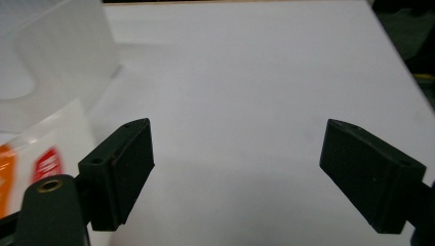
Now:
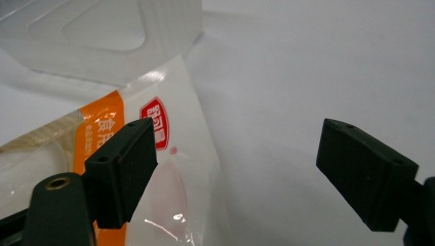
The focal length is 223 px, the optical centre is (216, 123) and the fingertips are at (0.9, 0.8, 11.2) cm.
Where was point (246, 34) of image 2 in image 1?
[164, 63]
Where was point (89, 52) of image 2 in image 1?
out of view
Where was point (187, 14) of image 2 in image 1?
[94, 51]
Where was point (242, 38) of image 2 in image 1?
[160, 68]
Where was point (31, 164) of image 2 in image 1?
out of view
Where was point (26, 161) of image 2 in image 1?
out of view
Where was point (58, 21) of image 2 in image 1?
out of view
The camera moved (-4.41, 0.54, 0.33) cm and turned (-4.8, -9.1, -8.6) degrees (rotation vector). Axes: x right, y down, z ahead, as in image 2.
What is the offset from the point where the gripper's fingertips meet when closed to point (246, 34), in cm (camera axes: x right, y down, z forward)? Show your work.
Same point in image 1: (164, 63)
Lens distortion: small
Corrected for the turn = (164, 63) rotated by (4.8, 9.1, 8.6) degrees = (210, 39)
Disparity in x = 210 − 246 = -36 px
Pixels from centre = 210 − 216 = -6 px
Depth = (focal length × move right − pixels from centre × move ahead) / disparity = (223 × (-4.41) − (-6) × 0.33) / (-36) = (-983.43 − (-1.98)) / (-36) = -981.45 / (-36) = 27.3 cm
Right of the camera = (x − centre x) × depth / focal length = (246 − 216) × 27.3 / 223 = 3.7 cm
Down from the camera = (y − centre y) × depth / focal length = (34 − 123) × 27.3 / 223 = -10.9 cm
From the fingertips = (right, down, depth) − fingertips = (3.7, -10.9, 27.3) − (0.9, 0.8, 11.2) = (2.8, -11.7, 16.1) cm
Between the fingers? no
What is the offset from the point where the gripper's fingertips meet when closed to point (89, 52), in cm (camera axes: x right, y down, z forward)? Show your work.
Same point in image 1: out of view, so can't triangulate
Estimated depth ≈ 19.4 cm
Right of the camera = (x − centre x) × depth / focal length = (89 − 216) × 19.4 / 223 = -11.0 cm
Down from the camera = (y − centre y) × depth / focal length = (52 − 123) × 19.4 / 223 = -6.2 cm
From the fingertips = (right, down, depth) − fingertips = (-11.0, -6.2, 19.4) − (0.9, 0.8, 11.2) = (-11.9, -7.0, 8.2) cm
Between the fingers? no
